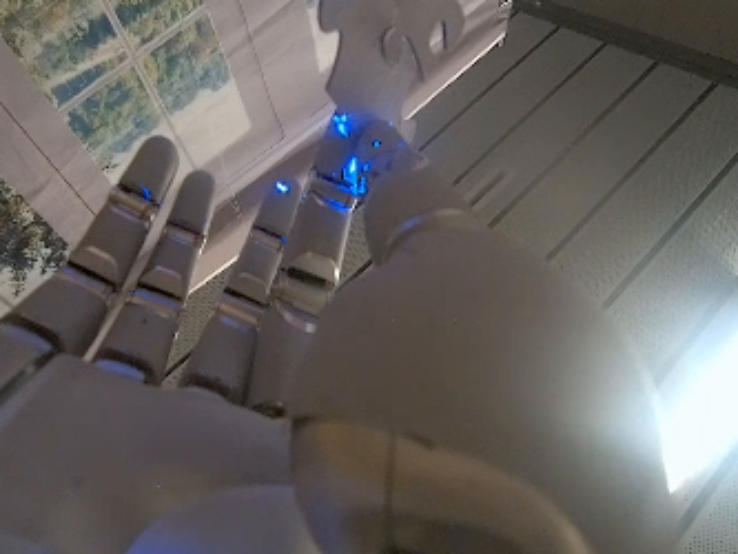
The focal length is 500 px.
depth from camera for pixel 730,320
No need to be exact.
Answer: 155 centimeters
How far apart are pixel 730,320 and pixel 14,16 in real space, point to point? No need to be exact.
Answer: 174 centimeters
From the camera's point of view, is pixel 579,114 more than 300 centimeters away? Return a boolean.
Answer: False
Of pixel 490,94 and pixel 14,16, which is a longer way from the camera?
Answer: Pixel 490,94
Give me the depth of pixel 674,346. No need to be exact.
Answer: 152 centimeters
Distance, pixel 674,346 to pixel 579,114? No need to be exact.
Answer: 82 centimeters
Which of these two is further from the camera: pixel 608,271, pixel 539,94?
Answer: Pixel 539,94
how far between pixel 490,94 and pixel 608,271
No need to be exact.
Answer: 79 centimeters
